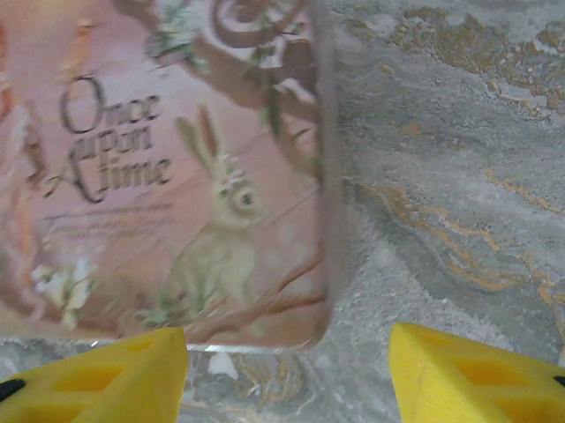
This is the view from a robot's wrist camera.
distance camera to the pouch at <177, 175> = 143 mm
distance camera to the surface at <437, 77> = 191 mm
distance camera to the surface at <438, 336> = 82 mm
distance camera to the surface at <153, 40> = 148 mm
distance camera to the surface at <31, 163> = 169 mm
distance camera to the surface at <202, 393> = 232 mm
